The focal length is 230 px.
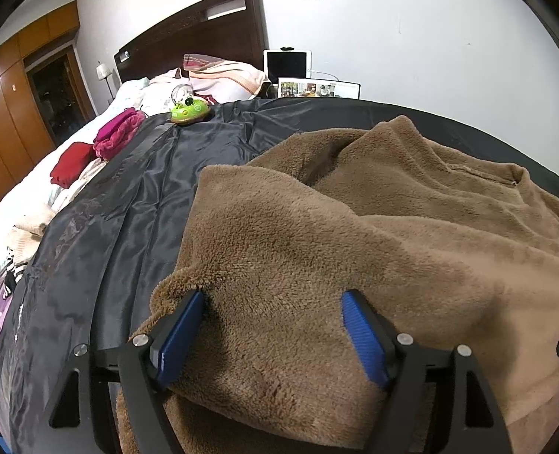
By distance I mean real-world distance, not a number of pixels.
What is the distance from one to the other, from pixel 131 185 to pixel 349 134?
24.5 centimetres

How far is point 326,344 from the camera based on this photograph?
91mm

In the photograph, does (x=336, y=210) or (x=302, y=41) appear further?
(x=302, y=41)

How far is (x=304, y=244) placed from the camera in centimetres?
11.0

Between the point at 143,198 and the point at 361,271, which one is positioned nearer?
the point at 361,271

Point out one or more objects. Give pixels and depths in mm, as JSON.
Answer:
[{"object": "black satin sheet", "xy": [147, 189], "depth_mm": 217}, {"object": "brown fleece sweater", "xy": [351, 233], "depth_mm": 109}]

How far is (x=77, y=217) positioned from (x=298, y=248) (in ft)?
0.921

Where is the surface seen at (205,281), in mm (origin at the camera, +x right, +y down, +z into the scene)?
(-37, 27, 108)

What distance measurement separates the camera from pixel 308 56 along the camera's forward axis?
636 millimetres

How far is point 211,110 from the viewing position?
35.1cm

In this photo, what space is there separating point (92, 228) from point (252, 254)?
203 mm

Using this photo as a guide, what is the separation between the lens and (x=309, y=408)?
2.87 inches

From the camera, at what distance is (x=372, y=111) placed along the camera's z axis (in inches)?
12.19

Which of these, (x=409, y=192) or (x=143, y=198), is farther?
(x=143, y=198)

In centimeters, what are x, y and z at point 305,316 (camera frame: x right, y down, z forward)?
(1.2, 4.0, 9.8)

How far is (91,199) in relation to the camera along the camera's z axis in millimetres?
225

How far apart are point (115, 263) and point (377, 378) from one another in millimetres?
195

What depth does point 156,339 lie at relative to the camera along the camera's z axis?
67mm
